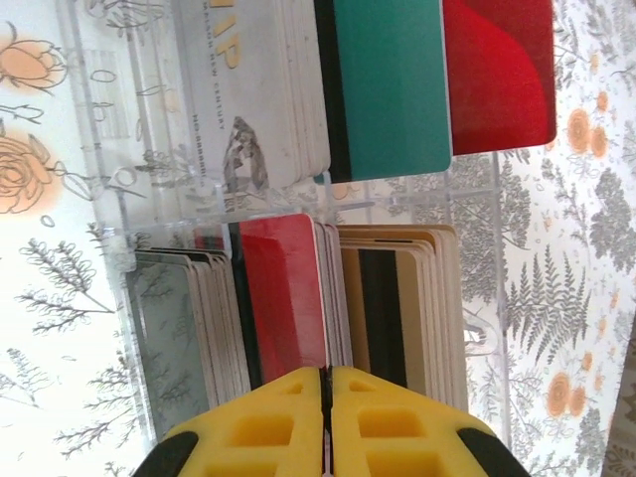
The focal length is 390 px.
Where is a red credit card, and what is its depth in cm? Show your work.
Position in the image: (500, 44)
Edges: (448, 77), (554, 73)
Size in the image = √((554 - 448)² + (77 - 73)²) = 106 px
Real size ≈ 2.9 cm
Distance = focal length × real size / size in the image = 390 × 2.9 / 106 = 10.7 cm
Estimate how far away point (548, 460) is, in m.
0.346
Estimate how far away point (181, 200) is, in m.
0.161
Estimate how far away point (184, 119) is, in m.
0.160
